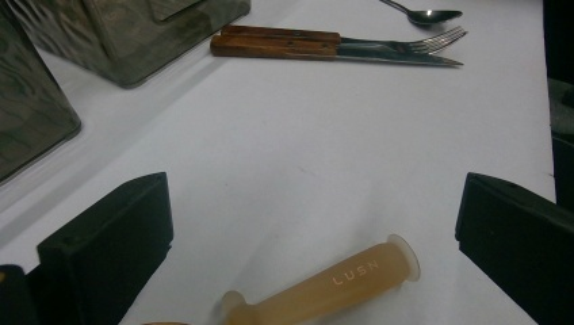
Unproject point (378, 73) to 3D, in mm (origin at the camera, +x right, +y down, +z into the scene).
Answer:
(72, -70, 232)

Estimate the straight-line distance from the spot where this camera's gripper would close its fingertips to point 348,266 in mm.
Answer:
39

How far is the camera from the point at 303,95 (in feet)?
0.687

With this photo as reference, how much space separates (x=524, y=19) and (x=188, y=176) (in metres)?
0.379

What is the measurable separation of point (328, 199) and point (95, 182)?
12.4cm

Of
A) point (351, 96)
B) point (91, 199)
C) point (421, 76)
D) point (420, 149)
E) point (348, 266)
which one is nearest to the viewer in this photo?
point (348, 266)

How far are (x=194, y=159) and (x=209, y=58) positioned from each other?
0.326 ft

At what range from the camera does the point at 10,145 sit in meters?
0.143

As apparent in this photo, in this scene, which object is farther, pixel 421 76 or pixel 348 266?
pixel 421 76

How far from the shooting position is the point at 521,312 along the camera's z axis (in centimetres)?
12.8

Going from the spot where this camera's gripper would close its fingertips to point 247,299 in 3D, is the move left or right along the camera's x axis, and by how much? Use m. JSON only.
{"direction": "left", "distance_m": 0.027}

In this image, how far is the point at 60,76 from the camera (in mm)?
204

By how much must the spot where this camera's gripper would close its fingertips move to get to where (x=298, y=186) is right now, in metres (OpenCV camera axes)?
(-0.003, 0.005, 0.048)

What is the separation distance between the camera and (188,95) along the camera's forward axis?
0.201 m

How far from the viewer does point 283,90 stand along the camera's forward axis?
211 millimetres

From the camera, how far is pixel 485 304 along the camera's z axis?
130 mm

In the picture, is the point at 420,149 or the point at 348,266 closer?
the point at 348,266

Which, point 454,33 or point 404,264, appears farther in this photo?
point 454,33

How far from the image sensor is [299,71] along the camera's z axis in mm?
227

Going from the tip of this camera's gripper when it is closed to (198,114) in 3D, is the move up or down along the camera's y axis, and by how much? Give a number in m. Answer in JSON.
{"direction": "up", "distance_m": 0.039}

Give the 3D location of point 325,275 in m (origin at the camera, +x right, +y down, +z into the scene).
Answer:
(0.016, 0.046, 0.119)

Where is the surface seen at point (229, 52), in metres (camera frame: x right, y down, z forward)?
(-0.045, -0.086, 0.227)

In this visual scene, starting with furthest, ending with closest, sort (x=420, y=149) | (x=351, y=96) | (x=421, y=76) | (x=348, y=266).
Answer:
(x=421, y=76) > (x=351, y=96) > (x=420, y=149) > (x=348, y=266)

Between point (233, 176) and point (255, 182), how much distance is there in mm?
12

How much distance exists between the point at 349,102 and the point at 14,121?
190 millimetres

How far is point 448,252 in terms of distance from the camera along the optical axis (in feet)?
0.471

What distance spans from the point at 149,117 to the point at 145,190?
12.9cm
